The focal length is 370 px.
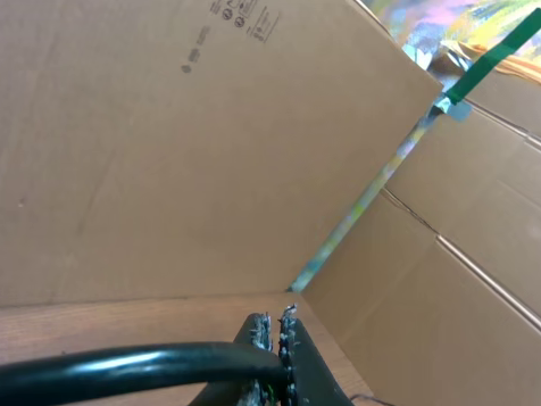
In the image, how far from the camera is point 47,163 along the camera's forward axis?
1.828 ft

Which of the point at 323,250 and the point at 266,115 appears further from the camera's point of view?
the point at 323,250

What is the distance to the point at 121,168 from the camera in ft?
2.049

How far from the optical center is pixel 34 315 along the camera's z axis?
2.236 ft

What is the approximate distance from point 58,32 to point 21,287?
44.8cm

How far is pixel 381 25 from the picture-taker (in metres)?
0.730

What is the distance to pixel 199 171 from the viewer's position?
2.337ft

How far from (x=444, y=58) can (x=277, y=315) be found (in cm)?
85.5

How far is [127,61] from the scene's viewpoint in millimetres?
530

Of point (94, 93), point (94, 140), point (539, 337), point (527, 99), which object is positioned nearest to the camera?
point (94, 93)

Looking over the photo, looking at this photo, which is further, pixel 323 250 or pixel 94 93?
pixel 323 250

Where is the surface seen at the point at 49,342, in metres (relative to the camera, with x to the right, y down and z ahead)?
(-0.390, 0.247, 0.656)

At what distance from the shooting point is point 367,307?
1049 mm

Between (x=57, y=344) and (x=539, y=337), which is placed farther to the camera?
(x=539, y=337)

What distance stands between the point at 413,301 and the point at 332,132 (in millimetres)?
495

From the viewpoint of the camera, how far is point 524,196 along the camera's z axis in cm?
81.5

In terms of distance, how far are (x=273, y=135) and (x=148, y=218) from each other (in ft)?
0.971

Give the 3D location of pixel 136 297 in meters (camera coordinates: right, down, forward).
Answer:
(-0.299, 0.211, 0.833)

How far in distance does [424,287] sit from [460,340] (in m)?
0.147

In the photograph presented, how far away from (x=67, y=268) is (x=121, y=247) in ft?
0.325

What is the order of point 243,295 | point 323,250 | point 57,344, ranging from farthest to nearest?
point 323,250 → point 243,295 → point 57,344

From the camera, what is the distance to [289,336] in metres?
0.079

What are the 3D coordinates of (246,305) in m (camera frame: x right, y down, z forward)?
(-0.067, 0.283, 1.023)
